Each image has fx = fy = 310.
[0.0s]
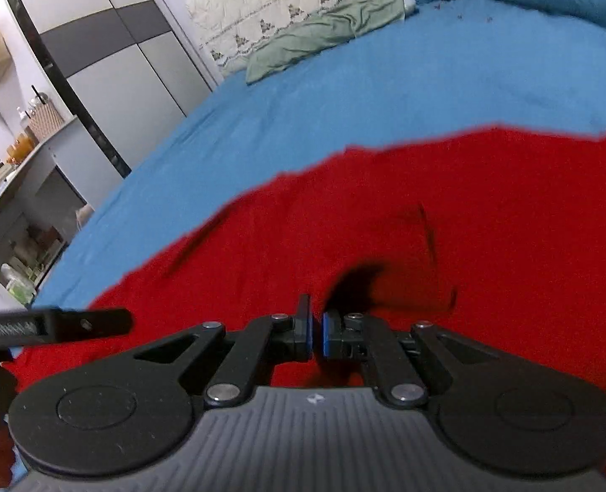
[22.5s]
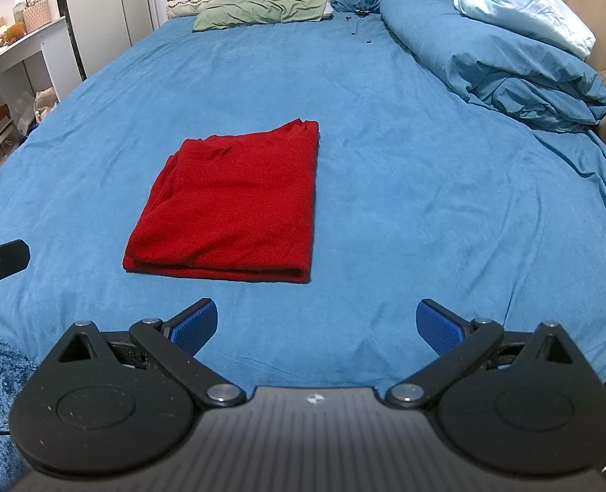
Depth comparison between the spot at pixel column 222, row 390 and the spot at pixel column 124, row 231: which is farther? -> the spot at pixel column 124, row 231
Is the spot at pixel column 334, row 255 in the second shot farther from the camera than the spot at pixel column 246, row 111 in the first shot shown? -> nope
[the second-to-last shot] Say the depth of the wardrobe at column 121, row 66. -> about 1.131 meters
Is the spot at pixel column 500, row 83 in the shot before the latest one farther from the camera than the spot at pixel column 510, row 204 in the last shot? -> nope
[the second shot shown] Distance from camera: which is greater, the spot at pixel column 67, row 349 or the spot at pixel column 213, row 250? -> the spot at pixel column 213, row 250
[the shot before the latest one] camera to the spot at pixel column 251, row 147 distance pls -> about 0.445 meters
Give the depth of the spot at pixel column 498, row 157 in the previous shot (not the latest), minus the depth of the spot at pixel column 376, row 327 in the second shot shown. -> -0.100 meters
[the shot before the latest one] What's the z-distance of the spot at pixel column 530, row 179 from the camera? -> about 0.157 meters
